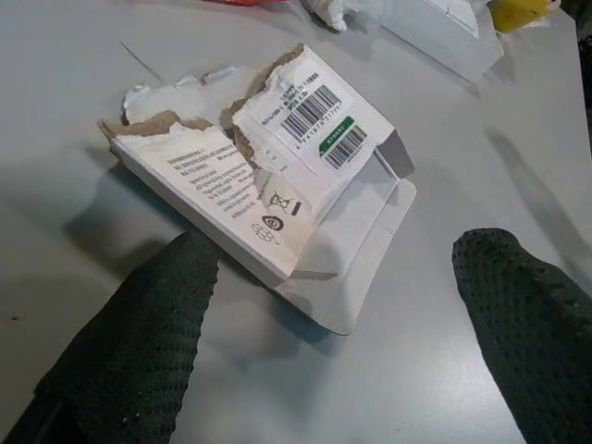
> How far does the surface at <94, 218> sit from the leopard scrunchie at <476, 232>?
not in this picture
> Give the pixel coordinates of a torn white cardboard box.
<269, 177>
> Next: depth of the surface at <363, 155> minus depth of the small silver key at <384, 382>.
not in this picture
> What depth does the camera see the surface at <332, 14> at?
24.4 centimetres
